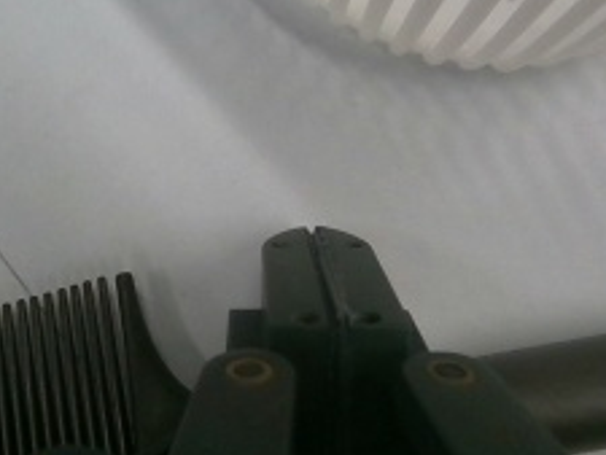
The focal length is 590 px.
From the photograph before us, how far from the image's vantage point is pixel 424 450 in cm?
6.3

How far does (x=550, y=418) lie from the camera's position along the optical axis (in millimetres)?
99

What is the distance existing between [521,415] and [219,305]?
6.4 cm

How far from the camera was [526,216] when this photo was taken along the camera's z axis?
12.0cm

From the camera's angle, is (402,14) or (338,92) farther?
(338,92)

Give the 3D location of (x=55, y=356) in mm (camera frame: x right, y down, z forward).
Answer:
(-47, 24, 106)

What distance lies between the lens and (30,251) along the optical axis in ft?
0.367

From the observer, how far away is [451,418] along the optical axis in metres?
0.062

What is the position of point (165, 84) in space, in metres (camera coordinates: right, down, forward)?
(-0.028, -0.029, 0.118)

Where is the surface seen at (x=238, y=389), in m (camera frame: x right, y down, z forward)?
(-0.007, 0.018, 0.065)

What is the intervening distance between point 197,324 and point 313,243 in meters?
0.031

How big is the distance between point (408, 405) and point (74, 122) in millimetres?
86

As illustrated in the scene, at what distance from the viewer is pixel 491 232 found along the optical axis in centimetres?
11.9

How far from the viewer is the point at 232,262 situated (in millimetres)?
115

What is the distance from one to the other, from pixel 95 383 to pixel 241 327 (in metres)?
0.033

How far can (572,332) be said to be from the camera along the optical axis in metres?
0.118

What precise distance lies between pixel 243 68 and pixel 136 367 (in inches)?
2.47

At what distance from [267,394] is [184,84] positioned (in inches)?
2.93

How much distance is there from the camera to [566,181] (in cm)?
12.2
